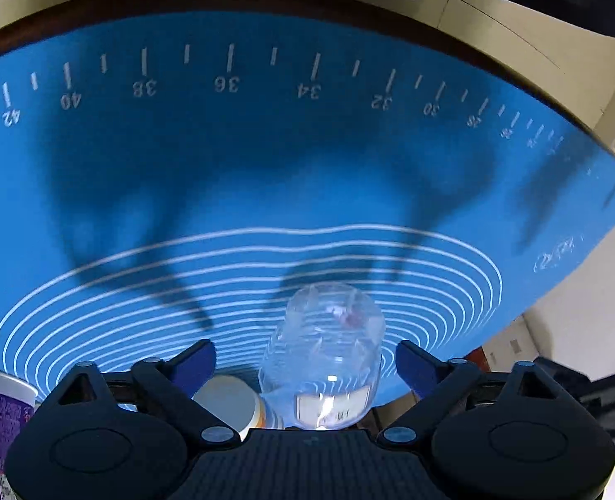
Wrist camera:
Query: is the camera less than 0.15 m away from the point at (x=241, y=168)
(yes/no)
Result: yes
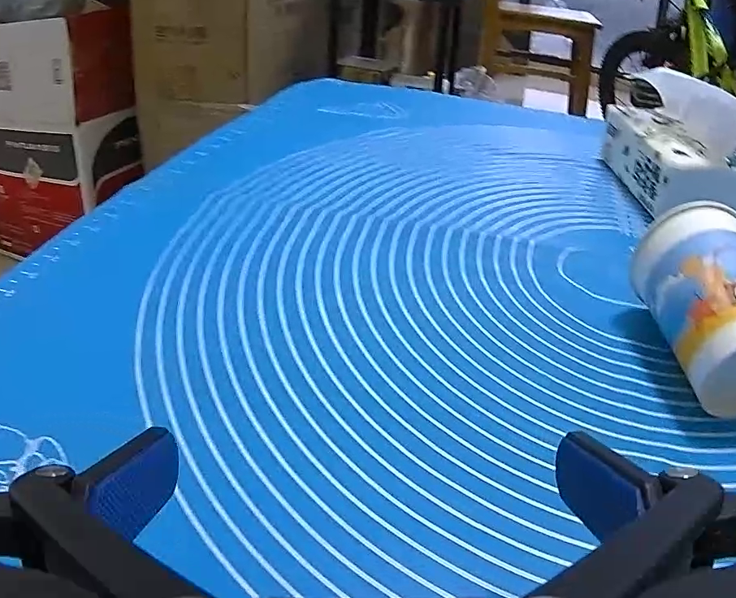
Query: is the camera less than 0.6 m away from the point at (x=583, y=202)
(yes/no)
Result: yes
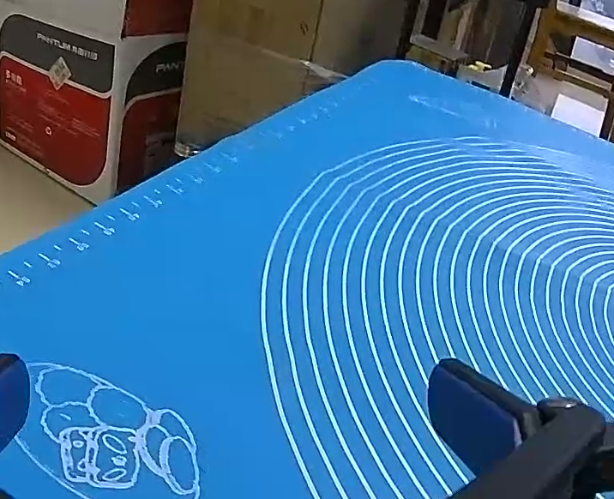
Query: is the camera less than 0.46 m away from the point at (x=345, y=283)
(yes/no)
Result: yes
